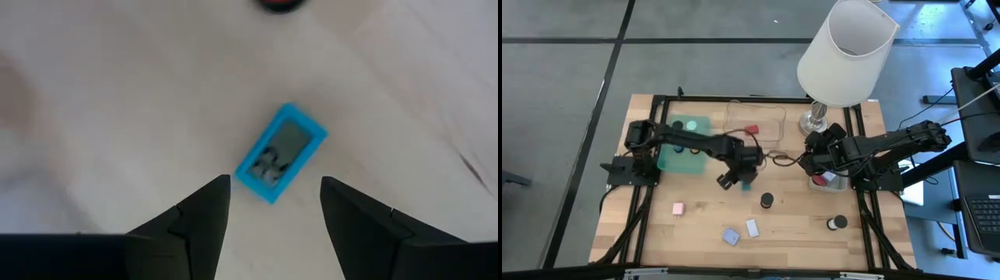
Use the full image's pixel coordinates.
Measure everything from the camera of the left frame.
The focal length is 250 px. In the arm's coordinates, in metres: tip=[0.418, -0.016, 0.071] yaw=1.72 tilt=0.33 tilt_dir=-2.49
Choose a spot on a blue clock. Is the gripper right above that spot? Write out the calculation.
Blue clock: pixel (281, 152)
Where the gripper would land: (281, 164)
Offset right in the picture ~ 0.000 m
Offset up in the picture ~ 0.008 m
Picture right, in the arm's axes = (cos(yaw), sin(yaw)) = (cos(1.72), sin(1.72)) = (-0.149, 0.989)
Picture up, in the arm's axes = (-sin(yaw), cos(yaw)) = (-0.989, -0.149)
Move = offset right * picture right + offset up * picture up = 0.000 * (-0.149, 0.989) + 0.008 * (-0.989, -0.149) = (-0.008, -0.001) m
Target = tip + move = (0.418, -0.016) + (-0.008, -0.001) = (0.410, -0.017) m
Distance to move = sqrt((-0.008)**2 + (-0.001)**2) = 0.008 m
Lined up (within 0.02 m)? 0.008 < 0.02, so yes
